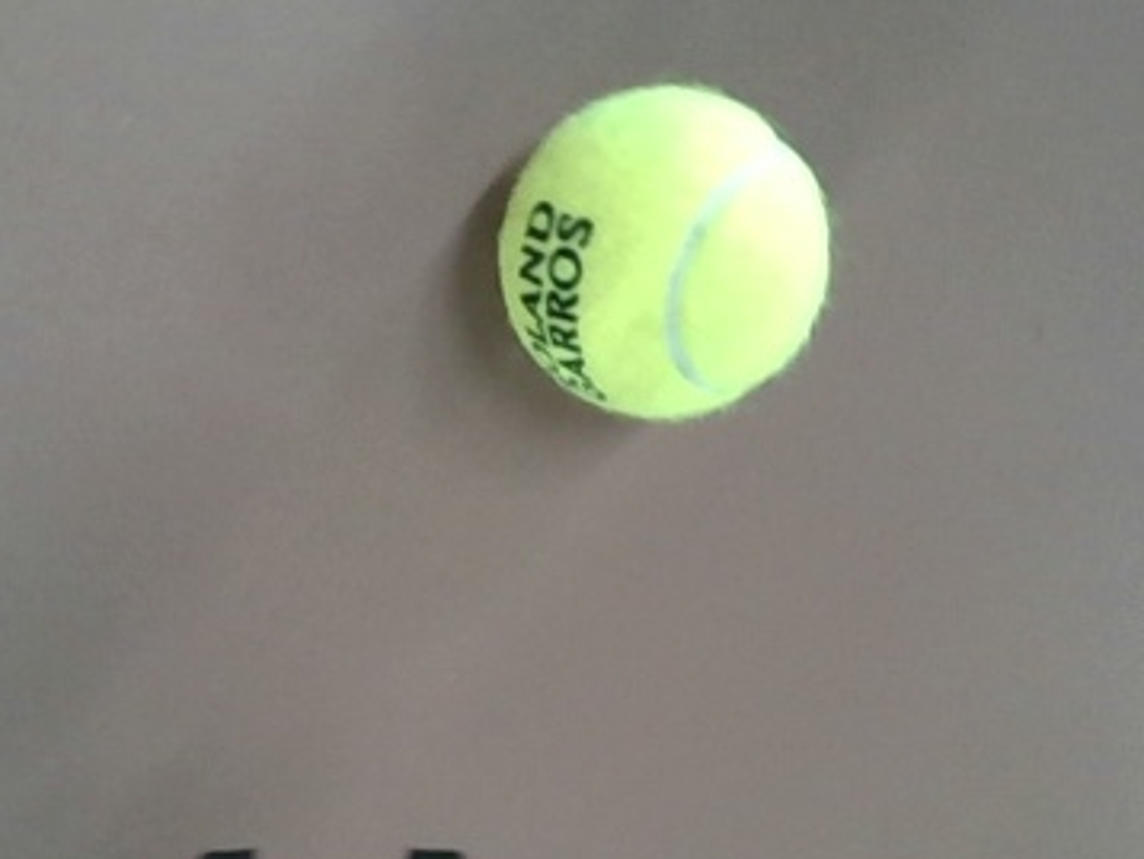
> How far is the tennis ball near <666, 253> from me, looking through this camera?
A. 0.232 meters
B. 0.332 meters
A
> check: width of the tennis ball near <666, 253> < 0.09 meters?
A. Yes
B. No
A
